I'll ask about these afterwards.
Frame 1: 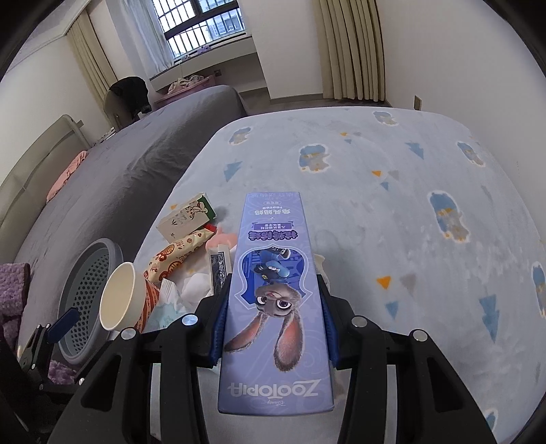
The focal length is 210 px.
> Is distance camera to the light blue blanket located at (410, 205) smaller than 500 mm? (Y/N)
Y
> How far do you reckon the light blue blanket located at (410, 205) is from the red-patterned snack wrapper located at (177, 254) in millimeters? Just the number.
307
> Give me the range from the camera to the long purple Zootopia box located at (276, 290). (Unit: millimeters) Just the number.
97
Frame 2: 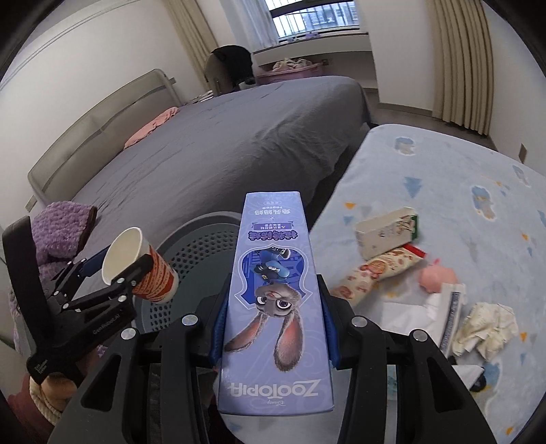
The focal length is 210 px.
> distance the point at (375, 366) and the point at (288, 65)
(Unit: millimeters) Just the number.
2493
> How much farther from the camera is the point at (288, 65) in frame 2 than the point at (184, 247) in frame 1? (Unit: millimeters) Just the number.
1478
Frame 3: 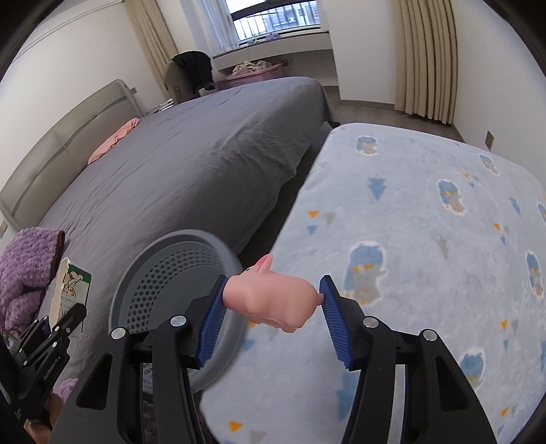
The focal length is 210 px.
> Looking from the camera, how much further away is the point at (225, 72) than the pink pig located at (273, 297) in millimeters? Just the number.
1864
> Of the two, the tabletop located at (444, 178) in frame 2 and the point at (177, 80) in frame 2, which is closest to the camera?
tabletop located at (444, 178) in frame 2
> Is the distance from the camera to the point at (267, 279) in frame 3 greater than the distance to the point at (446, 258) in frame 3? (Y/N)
N
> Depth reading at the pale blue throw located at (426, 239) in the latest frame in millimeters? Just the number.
239
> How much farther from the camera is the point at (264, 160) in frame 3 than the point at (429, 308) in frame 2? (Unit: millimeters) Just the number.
460
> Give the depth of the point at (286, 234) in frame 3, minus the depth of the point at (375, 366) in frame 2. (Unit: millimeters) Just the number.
252
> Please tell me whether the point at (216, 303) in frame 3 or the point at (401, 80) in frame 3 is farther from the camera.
point at (401, 80) in frame 3
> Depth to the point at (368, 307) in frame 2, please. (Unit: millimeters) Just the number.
205
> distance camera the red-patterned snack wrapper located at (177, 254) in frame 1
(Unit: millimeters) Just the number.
244
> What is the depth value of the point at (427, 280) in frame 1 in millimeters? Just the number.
173
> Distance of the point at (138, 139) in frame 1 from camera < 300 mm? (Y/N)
N
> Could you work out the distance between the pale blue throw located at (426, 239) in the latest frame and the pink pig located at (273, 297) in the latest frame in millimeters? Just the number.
256
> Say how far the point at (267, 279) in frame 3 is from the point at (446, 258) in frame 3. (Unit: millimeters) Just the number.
261
